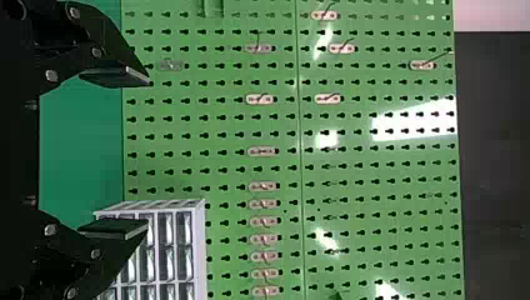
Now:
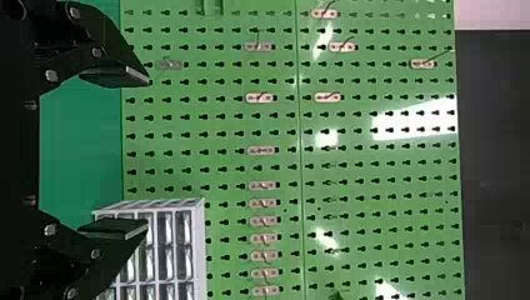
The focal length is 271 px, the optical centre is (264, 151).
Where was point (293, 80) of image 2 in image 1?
[293, 81]
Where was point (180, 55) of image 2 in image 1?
[181, 56]
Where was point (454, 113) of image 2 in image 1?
[453, 114]
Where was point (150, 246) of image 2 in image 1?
[151, 247]
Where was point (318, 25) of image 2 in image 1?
[317, 27]
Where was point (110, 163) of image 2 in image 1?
[111, 164]
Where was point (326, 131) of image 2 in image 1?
[326, 132]
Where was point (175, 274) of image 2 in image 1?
[176, 274]
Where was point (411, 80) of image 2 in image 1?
[411, 81]
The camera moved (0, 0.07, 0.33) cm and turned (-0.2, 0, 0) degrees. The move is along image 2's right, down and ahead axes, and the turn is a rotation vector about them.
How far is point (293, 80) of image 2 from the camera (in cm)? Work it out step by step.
Same point in image 1: (293, 81)
Lens distortion: small
Without the rotation = (293, 81) rotated by (0.2, 0, 0) degrees = (293, 80)
Disparity in x = 293 - 293 = 0 px, too small to triangulate
Depth by eye ≈ 80.6 cm
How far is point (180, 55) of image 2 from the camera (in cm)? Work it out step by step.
Same point in image 1: (181, 56)
Lens distortion: small
Without the rotation = (181, 56) rotated by (0.2, 0, 0) degrees = (181, 55)
Disparity in x = 181 - 180 = 1 px, too small to triangulate
Depth by eye ≈ 76.4 cm
